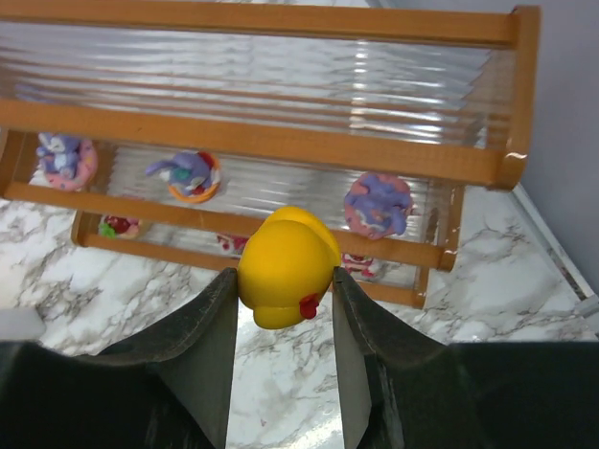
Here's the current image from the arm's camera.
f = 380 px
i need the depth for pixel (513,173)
20.0 centimetres
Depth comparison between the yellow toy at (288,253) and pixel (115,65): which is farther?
pixel (115,65)
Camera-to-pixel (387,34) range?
22.9 centimetres
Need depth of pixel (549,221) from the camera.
49.6 centimetres
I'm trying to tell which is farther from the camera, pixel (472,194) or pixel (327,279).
pixel (472,194)
